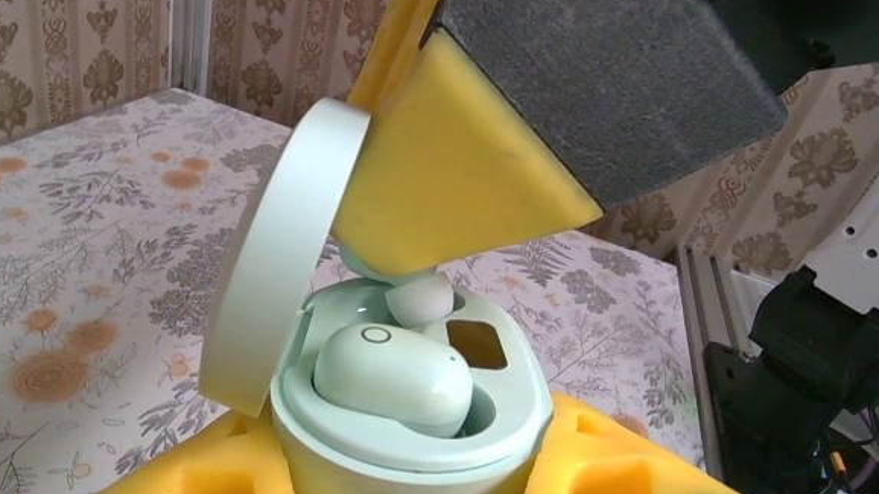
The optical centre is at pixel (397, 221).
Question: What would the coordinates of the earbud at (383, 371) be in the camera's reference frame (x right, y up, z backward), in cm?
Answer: (-0.2, -2.1, -8.1)

